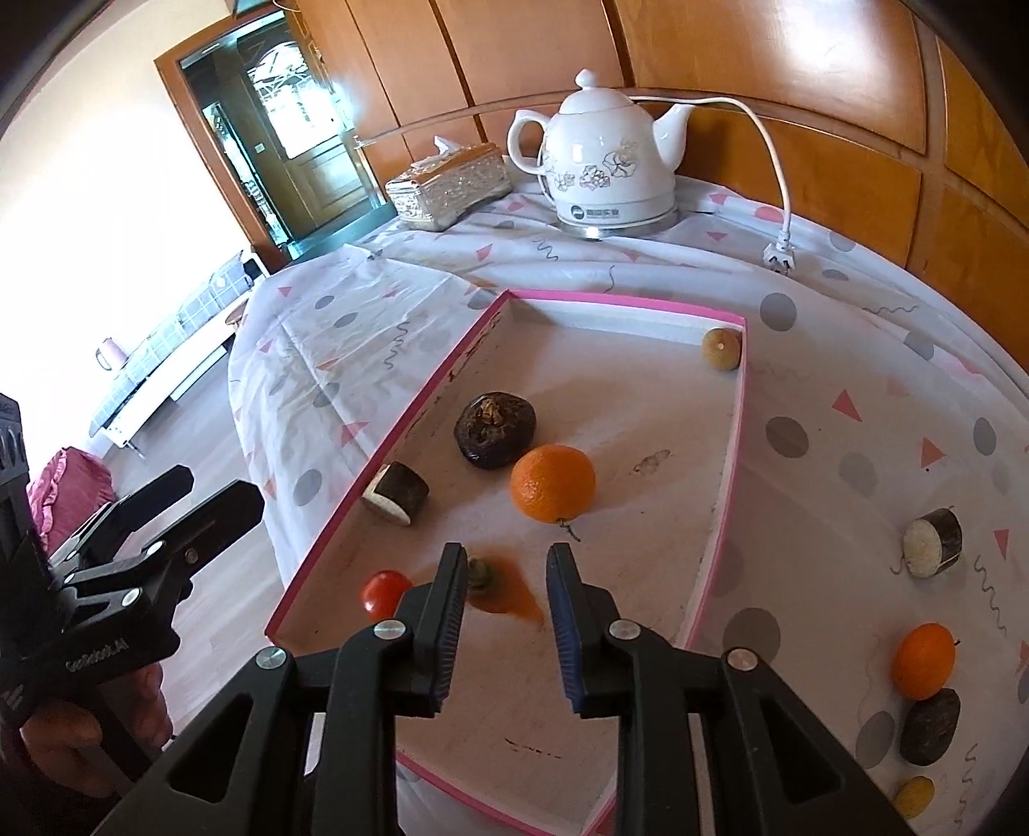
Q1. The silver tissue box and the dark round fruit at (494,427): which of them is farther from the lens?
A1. the silver tissue box

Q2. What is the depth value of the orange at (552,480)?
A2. about 175 millimetres

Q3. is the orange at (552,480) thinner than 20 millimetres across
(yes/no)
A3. no

